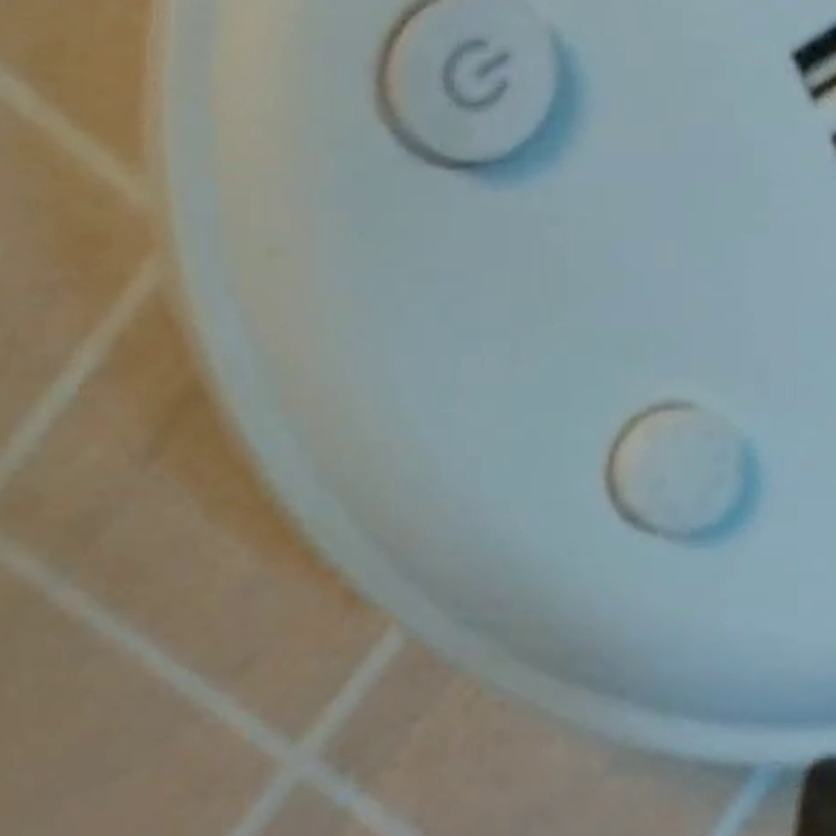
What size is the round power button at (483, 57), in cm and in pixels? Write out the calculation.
Actual size ≈ 1.7 cm
Opposite edges: (419, 154), (521, 1)
Size in pixels = √((521 − 419)² + (154 − 1)²) = 184 px
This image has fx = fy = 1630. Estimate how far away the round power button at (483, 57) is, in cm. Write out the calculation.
Distance = focal length × actual size ÷ size in pixels = 1630 × 1.7 ÷ 184 = 15.1 cm
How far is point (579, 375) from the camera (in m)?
0.156
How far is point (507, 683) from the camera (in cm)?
16.3
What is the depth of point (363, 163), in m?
0.151
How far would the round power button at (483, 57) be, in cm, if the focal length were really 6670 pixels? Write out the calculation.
Distance = focal length × actual size ÷ size in pixels = 6670 × 1.7 ÷ 184 = 61.6 cm
